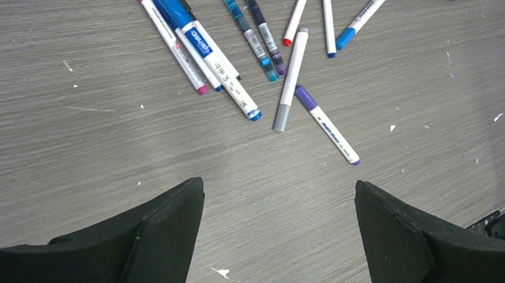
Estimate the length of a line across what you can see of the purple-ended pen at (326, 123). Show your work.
Actual size ≈ 12.4 cm
Edges: (296, 87), (359, 164)
Size in pixels = sqrt((359 - 296)^2 + (164 - 87)^2) = 99 px
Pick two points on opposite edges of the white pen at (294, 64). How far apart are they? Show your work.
Actual size ≈ 12.1 cm
Edges: (278, 130), (304, 28)
Size in pixels = sqrt((304 - 278)^2 + (130 - 28)^2) = 105 px
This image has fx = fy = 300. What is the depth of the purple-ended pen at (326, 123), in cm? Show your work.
Distance = focal length * actual size / size in pixels = 300 * 12.4 / 99 = 37.6 cm
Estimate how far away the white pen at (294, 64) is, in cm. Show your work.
Distance = focal length * actual size / size in pixels = 300 * 12.1 / 105 = 34.6 cm
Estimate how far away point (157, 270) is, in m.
0.094
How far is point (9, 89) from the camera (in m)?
0.244
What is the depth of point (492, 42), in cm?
49.0
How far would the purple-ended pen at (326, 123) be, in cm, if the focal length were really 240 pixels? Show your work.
Distance = focal length * actual size / size in pixels = 240 * 12.4 / 99 = 30.1 cm
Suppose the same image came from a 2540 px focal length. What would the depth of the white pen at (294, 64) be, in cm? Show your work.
Distance = focal length * actual size / size in pixels = 2540 * 12.1 / 105 = 292.7 cm
